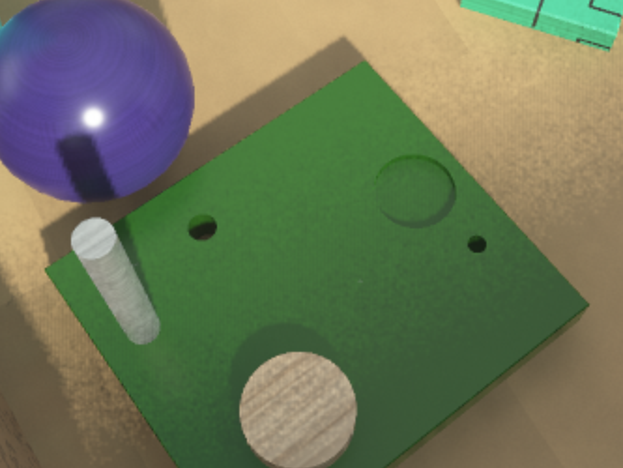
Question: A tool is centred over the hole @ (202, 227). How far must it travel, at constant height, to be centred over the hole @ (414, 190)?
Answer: 0.069 m

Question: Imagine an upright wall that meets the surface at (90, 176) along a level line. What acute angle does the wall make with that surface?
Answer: 13°

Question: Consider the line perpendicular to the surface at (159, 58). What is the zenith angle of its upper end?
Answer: 52°

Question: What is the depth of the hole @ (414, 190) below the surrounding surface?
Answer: 0.003 m

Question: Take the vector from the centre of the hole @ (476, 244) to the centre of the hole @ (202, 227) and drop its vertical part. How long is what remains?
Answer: 0.086 m

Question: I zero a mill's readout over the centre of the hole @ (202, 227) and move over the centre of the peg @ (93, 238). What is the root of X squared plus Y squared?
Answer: 0.036 m

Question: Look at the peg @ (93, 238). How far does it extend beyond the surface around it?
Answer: 0.070 m

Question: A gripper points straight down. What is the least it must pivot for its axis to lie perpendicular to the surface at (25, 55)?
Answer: 22°

